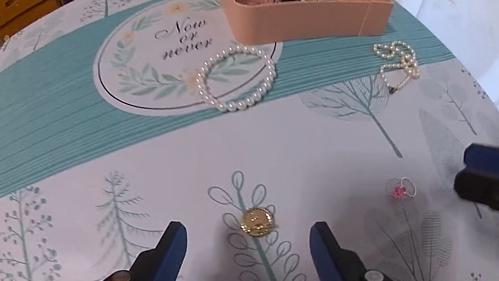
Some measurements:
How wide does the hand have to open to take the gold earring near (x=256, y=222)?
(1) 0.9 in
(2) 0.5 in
(1) 0.9 in
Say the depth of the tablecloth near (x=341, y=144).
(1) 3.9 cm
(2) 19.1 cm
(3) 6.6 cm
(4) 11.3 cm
(2) 19.1 cm
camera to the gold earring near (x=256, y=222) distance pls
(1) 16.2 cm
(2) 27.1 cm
(1) 16.2 cm
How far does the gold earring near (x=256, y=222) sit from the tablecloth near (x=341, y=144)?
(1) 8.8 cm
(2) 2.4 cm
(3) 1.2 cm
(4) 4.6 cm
(1) 8.8 cm
